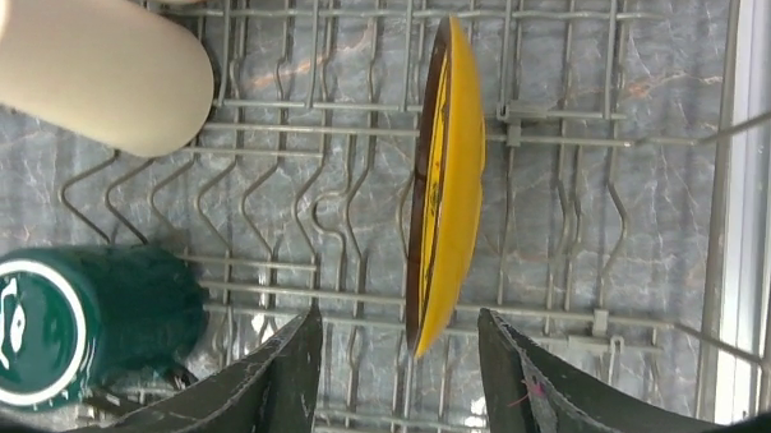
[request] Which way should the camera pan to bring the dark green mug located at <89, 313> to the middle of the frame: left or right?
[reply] left
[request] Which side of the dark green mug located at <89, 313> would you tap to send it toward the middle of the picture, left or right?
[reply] left
